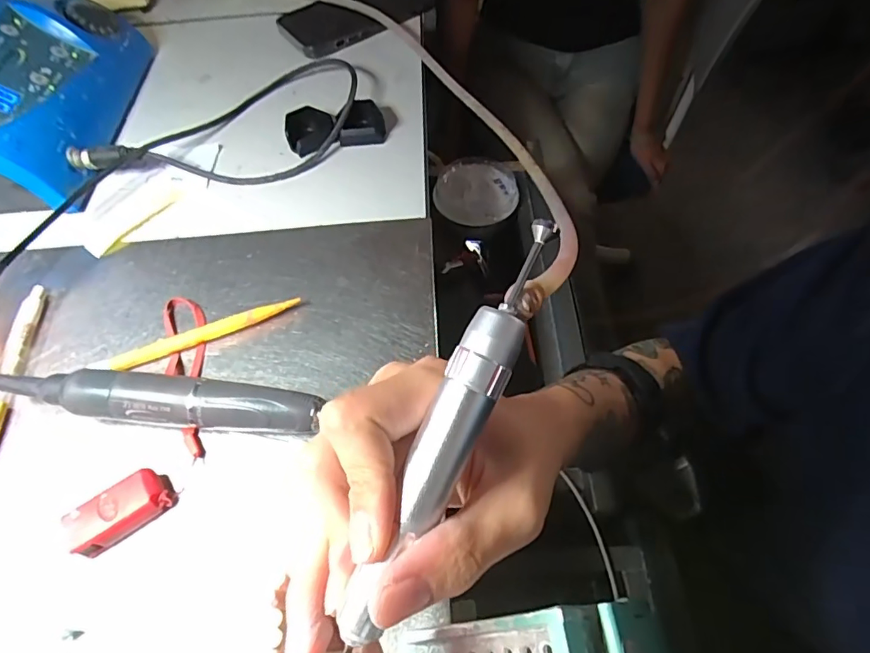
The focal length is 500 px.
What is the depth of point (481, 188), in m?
0.504
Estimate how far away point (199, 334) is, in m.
0.304
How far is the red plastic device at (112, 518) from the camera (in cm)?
25.0
